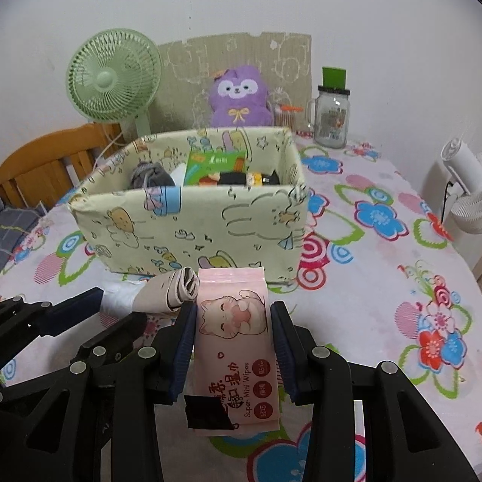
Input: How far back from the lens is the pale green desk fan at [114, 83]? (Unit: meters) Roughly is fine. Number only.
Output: 0.32
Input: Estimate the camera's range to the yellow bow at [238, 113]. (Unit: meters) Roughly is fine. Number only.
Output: 0.44
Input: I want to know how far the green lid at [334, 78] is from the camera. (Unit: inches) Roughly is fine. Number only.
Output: 14
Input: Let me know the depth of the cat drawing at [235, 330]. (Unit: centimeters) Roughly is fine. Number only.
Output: 11
